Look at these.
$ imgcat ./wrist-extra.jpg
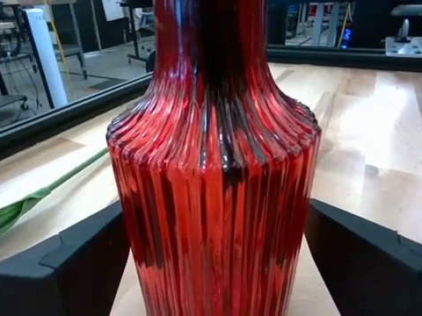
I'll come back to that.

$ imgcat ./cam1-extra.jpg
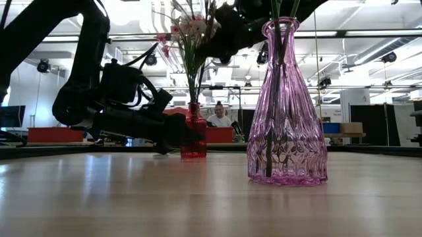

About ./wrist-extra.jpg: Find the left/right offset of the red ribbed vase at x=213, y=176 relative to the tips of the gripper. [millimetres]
It's 6mm left.
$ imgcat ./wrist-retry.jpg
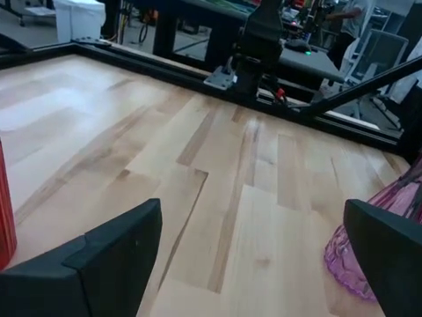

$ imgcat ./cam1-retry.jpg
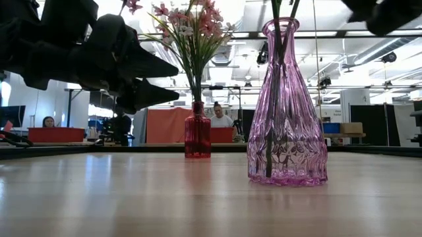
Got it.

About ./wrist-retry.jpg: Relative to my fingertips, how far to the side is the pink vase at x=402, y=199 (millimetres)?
Something like 126mm right.
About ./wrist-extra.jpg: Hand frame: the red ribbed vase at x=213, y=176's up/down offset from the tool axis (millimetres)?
Moving 32mm up aligns it.
